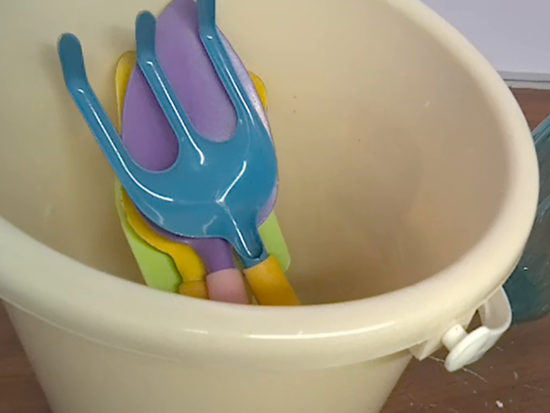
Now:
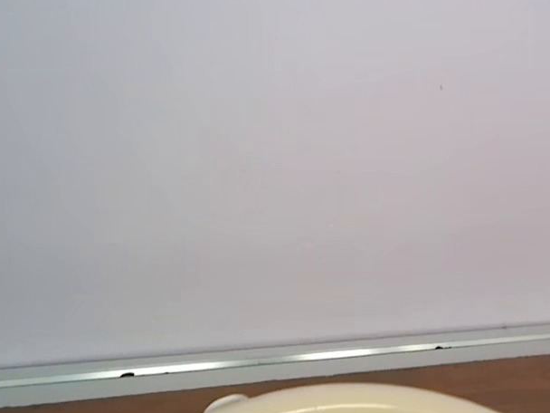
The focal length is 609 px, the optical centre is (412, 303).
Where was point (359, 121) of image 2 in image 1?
out of view
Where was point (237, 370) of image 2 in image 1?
hidden
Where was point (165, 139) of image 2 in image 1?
out of view
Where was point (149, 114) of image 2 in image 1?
out of view
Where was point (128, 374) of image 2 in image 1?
out of view
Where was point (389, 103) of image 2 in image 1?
out of view
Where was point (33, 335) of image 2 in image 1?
out of view
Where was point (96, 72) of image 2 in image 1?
out of view
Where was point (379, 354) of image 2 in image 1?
hidden
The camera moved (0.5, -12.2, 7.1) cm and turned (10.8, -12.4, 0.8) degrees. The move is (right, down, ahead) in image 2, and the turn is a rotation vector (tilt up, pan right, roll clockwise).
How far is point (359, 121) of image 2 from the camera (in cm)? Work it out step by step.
Same point in image 1: out of view, so can't triangulate
Depth ≈ 39.5 cm
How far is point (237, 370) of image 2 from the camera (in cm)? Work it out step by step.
Same point in image 1: hidden, so can't triangulate
Depth ≈ 46.0 cm
